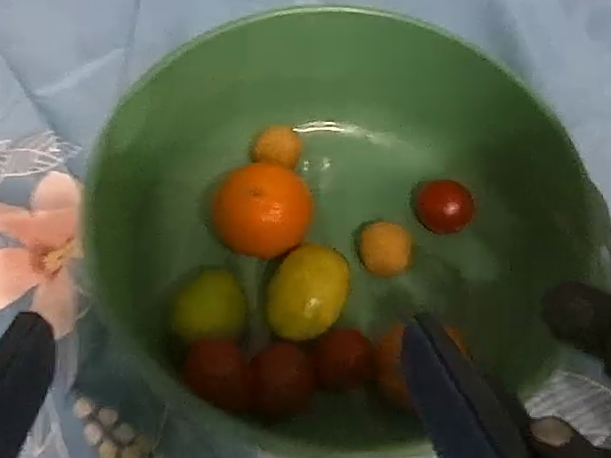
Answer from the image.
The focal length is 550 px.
Q1. The green bowl near (393,105): which way does the big orange near (264,201) have to move to get there, right or left?
[a] left
[b] right
A1. [b]

Q2. Is the big orange near (264,201) over 110 mm wide?
[a] No
[b] Yes
A2. [a]

Q3. Direction in the image for moving the big orange near (264,201) to the green bowl near (393,105)? Choose up or down.
[a] down
[b] up
A3. [b]

